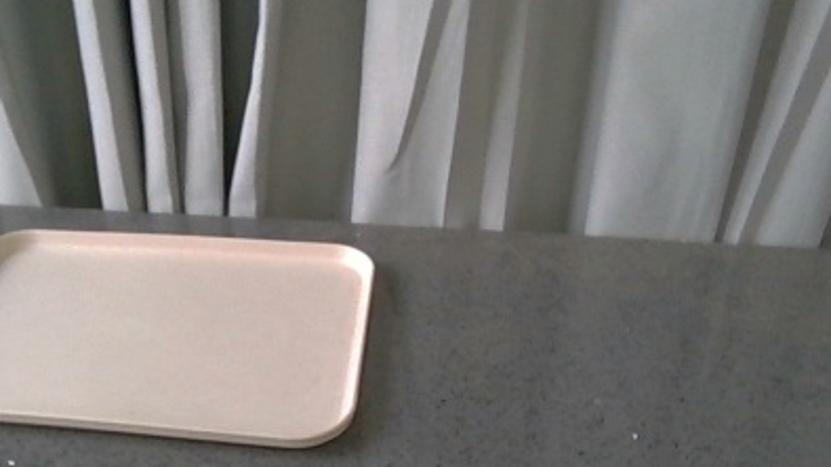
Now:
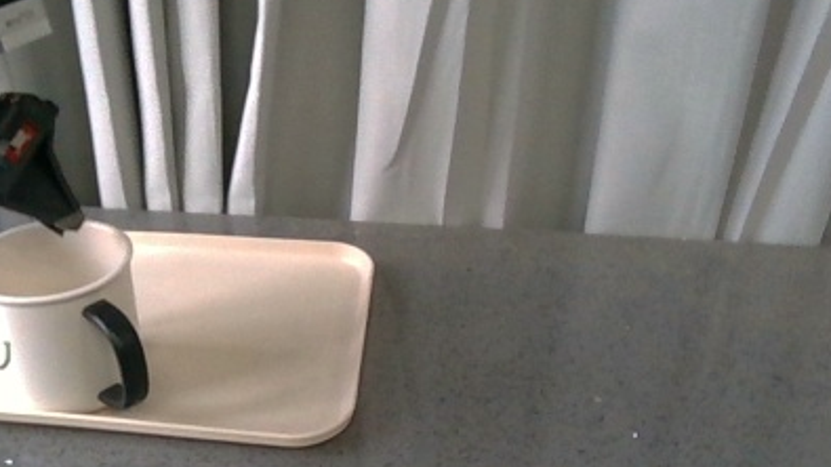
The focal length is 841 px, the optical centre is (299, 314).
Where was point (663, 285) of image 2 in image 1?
[663, 286]
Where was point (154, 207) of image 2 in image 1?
[155, 209]
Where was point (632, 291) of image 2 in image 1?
[631, 293]
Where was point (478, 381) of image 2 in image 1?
[479, 383]
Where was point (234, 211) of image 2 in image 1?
[235, 213]
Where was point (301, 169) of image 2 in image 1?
[302, 171]
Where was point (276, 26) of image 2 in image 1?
[277, 29]
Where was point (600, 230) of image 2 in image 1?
[600, 232]
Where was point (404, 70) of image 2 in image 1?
[405, 73]
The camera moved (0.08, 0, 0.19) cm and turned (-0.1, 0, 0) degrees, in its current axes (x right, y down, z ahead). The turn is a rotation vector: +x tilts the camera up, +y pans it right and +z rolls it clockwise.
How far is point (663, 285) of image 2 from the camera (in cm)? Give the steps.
In image 1: (663, 286)
Lens distortion: small
Corrected for the turn = (663, 286) rotated by (0.1, 0, 0) degrees = (663, 285)
Disparity in x = 663 − 663 = 0 px, too small to triangulate
Depth ≈ 61.8 cm
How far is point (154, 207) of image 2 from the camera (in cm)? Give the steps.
In image 1: (155, 209)
Lens distortion: small
Corrected for the turn = (155, 209) rotated by (0.1, 0, 0) degrees = (155, 208)
Disparity in x = 155 − 154 = 1 px, too small to triangulate
Depth ≈ 73.9 cm
